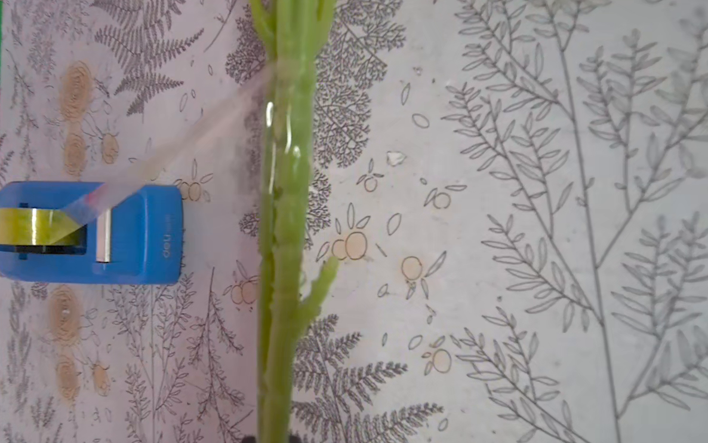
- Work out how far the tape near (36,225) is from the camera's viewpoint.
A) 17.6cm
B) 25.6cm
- A
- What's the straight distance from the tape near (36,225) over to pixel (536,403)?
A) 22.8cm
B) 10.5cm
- A
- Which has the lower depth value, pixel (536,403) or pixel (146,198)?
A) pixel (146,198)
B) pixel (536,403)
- B
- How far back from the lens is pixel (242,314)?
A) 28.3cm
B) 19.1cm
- B
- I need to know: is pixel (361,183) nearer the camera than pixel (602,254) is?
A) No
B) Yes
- A
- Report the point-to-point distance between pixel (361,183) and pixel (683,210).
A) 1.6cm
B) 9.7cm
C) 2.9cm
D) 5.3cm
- B
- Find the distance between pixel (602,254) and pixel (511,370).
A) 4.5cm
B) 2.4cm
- A
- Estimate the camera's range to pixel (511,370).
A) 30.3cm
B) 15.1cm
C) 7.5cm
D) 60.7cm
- B
